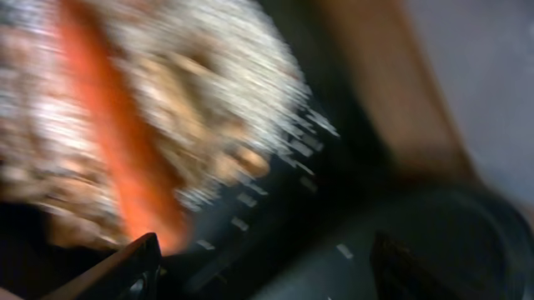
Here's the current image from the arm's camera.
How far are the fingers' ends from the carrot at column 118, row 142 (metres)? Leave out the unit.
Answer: 0.096
